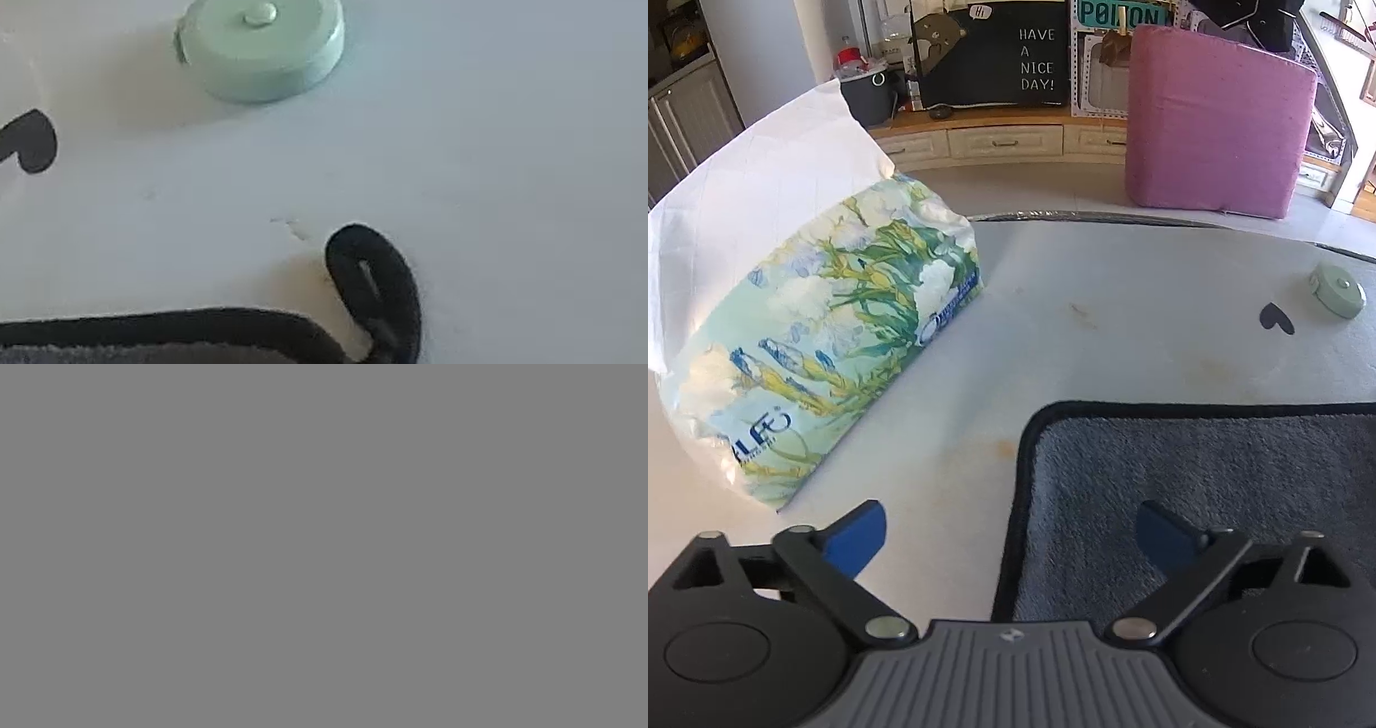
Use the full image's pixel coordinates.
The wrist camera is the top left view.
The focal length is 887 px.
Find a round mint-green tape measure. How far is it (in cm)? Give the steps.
Location: (264, 42)
Opposite edges: (173, 48), (345, 27)
Size in pixels = √((345 − 173)² + (48 − 27)²) = 173 px
Physical size ≈ 5.3 cm
Distance = focal length × physical size ÷ size in pixels = 887 × 5.3 ÷ 173 = 27.2 cm
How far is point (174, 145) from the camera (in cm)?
25.4
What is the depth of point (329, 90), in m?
0.259
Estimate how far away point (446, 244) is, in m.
0.224
